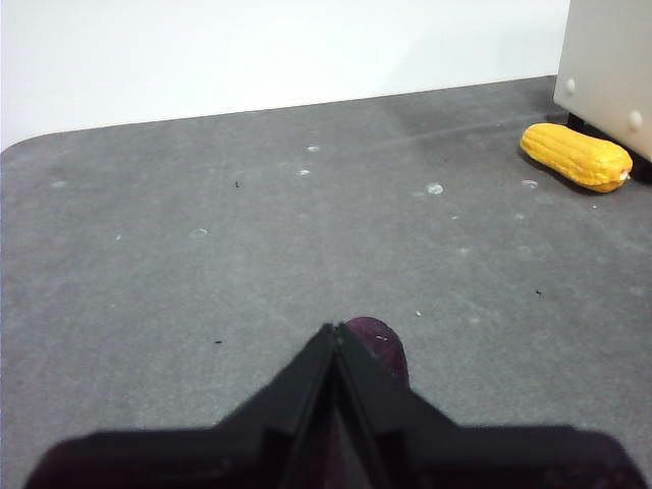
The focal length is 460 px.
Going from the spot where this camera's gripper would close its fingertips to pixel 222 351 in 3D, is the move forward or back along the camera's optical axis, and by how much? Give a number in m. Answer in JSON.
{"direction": "forward", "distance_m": 0.169}

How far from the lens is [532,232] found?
381mm

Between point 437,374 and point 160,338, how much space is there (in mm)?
179

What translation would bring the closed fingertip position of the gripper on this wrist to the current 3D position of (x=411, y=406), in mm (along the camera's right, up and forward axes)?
(13, 0, -39)

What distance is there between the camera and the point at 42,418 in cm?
26.0

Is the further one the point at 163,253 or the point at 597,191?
the point at 597,191

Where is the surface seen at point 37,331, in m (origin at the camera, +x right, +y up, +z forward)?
(-0.205, -0.060, 0.321)

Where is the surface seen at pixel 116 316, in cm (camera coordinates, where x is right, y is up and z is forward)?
(-15.4, -5.0, 32.9)

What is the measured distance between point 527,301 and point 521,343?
0.138 ft

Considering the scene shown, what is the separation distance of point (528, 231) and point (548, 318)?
4.18 inches

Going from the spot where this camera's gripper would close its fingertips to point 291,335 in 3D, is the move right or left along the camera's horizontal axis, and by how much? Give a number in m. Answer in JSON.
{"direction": "left", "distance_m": 0.028}

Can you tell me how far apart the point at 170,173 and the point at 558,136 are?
42.0cm

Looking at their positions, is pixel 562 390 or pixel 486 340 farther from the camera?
pixel 486 340

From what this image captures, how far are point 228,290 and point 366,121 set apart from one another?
38.3 cm

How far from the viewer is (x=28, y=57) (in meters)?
0.632

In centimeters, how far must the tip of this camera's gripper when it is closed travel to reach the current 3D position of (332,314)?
19.2

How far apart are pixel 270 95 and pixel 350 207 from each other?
0.358 metres

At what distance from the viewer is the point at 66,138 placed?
2.197 feet

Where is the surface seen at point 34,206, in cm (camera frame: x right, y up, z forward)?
(-31.6, 4.1, 49.0)

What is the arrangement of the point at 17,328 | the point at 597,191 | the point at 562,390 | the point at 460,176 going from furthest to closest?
the point at 460,176
the point at 597,191
the point at 17,328
the point at 562,390

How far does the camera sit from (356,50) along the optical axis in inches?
27.84

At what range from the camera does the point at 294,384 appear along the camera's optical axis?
0.094 metres

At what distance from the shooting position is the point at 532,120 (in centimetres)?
59.4

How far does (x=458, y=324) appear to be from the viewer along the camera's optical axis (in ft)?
0.979

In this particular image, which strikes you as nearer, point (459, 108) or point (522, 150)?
point (522, 150)

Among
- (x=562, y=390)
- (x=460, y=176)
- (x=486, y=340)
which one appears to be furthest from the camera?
(x=460, y=176)

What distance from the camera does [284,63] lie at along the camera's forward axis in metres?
0.699
